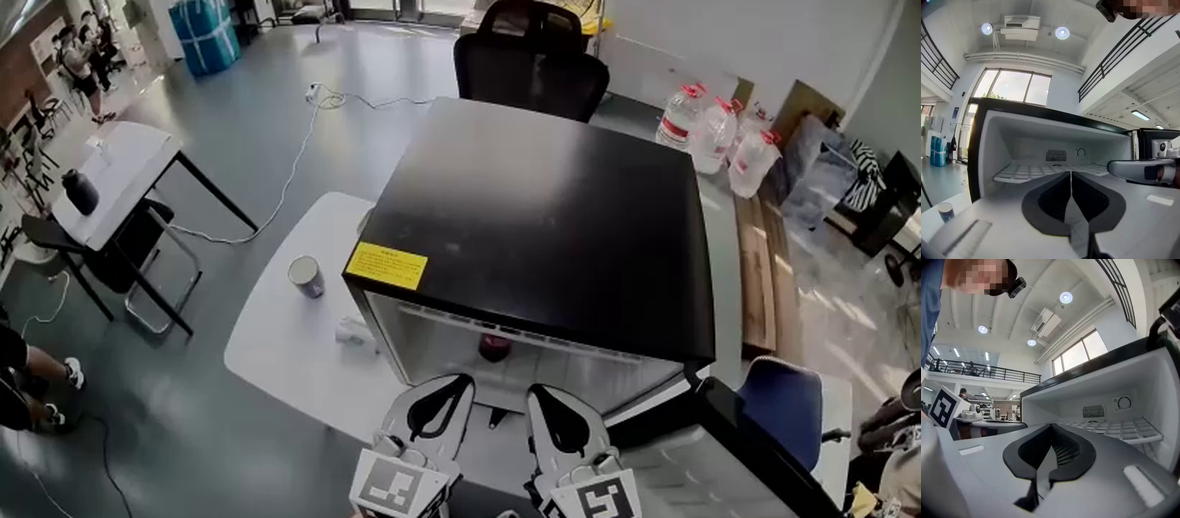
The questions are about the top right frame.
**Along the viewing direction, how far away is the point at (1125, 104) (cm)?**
187.5 cm from the camera.

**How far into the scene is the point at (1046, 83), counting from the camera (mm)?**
About 3615 mm from the camera.

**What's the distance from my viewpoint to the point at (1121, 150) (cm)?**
I'd estimate 21.7 cm.

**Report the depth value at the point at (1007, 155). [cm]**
That's 23.7 cm.

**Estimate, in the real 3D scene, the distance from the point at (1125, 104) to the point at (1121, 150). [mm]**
I get 2745 mm.

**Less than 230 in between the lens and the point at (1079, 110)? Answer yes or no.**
Yes.

